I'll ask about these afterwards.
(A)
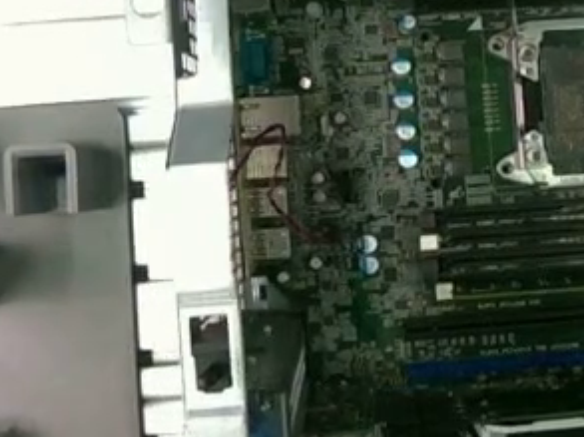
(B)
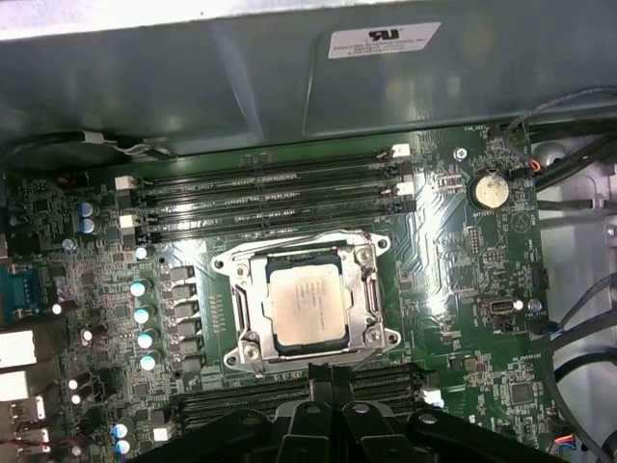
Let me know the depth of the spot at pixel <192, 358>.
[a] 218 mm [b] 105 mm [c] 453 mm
a

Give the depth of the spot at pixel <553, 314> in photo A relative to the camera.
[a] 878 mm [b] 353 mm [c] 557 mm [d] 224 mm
b

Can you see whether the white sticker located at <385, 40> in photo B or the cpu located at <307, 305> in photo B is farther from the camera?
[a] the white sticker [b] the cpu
b

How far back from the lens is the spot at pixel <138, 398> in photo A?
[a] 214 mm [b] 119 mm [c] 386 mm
c

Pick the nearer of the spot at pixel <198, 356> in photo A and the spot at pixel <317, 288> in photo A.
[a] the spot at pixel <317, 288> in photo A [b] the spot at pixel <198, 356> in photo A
b

